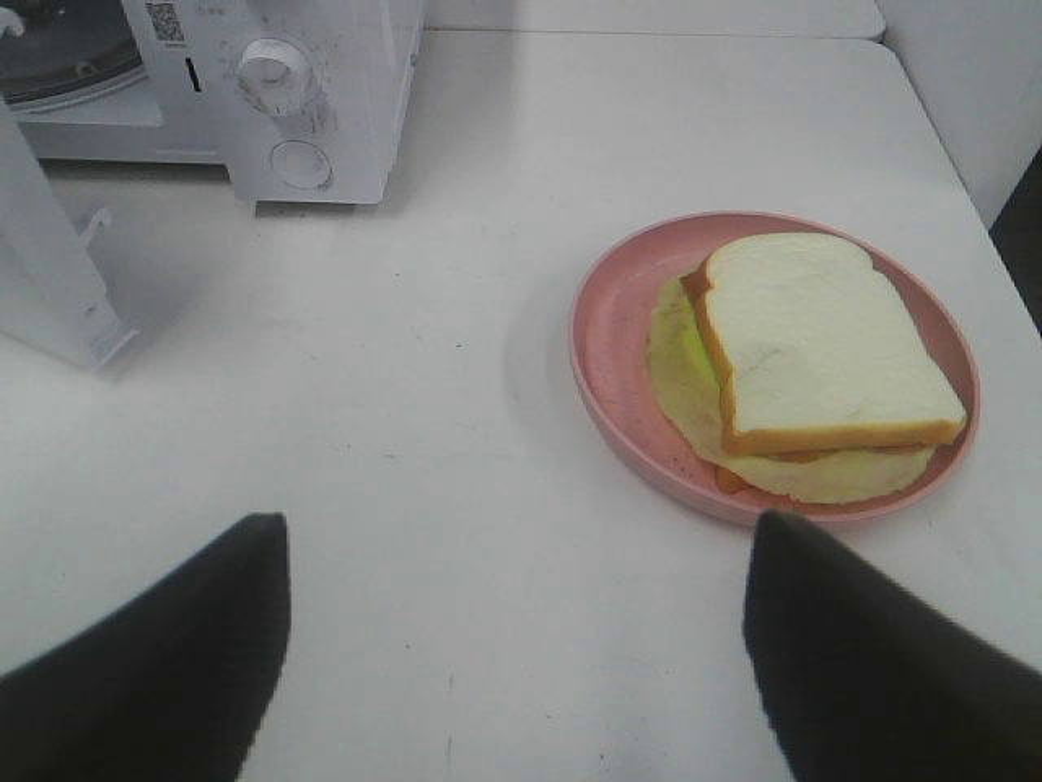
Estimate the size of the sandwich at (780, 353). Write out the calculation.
True span ≈ 14.7 cm
Opposite edges: (714, 253), (876, 495)
Span in pixels = √((876 − 714)² + (495 − 253)²) = 291 px
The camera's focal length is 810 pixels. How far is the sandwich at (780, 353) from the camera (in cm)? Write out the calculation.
Distance from the camera = focal length × true span ÷ span in pixels = 810 × 14.7 ÷ 291 = 40.9 cm
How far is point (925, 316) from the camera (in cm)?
44.7
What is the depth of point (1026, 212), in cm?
55.7
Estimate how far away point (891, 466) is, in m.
0.387
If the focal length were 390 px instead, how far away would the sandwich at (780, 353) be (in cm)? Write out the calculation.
Distance from the camera = focal length × true span ÷ span in pixels = 390 × 14.7 ÷ 291 = 19.7 cm
